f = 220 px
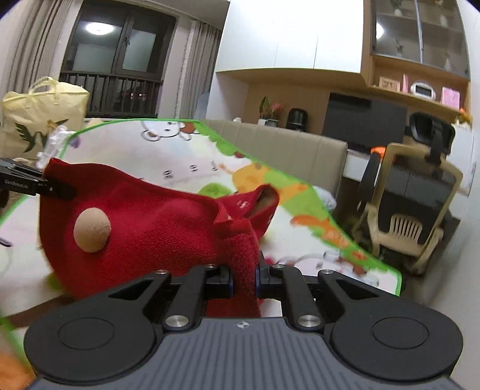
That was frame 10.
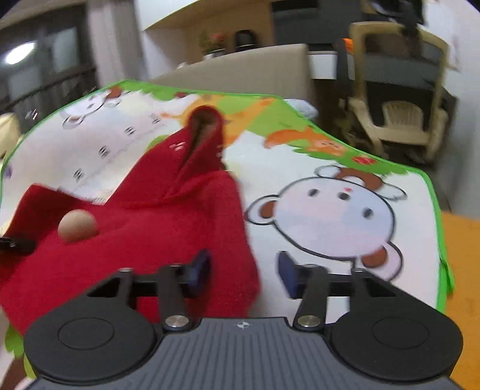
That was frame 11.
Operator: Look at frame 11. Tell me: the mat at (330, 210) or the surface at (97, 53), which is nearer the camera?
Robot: The mat at (330, 210)
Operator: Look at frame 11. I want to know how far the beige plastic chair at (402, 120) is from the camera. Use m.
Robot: ~0.72 metres
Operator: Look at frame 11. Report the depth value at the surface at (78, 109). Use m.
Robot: ~0.52 metres
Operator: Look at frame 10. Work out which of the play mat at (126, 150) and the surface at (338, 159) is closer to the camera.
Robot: The play mat at (126, 150)
